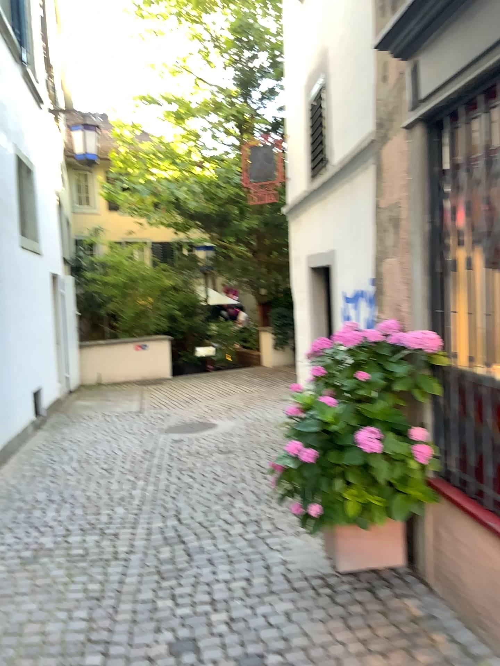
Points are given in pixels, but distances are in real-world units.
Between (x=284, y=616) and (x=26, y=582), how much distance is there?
4.83ft

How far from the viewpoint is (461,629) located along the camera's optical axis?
239 centimetres

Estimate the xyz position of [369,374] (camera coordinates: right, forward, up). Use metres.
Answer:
(0.60, 2.77, -0.24)

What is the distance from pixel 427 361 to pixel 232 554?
169 cm

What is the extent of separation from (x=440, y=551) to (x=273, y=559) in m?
0.96

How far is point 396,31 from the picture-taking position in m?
2.69

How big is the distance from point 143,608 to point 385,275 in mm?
2292

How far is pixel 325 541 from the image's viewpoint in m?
2.94

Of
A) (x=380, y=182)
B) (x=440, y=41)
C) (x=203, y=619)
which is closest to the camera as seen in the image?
(x=440, y=41)

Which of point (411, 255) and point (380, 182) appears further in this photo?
point (380, 182)

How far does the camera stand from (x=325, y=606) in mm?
2652

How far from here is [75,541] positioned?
3.65 metres

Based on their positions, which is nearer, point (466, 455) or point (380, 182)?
point (466, 455)

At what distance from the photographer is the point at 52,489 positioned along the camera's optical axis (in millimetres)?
4805

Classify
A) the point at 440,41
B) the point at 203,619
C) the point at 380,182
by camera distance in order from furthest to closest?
the point at 380,182 → the point at 203,619 → the point at 440,41

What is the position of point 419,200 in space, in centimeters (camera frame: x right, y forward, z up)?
(82, 269, 61)

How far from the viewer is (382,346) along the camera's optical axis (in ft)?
8.96

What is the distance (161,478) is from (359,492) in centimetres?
277

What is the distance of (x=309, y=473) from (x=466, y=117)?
1.80 meters

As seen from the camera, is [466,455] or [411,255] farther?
[411,255]

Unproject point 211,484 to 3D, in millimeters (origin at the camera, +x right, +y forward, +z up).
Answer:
(-324, 4750, -1352)

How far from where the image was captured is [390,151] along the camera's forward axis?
3.23 m

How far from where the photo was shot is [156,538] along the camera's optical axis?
12.0ft
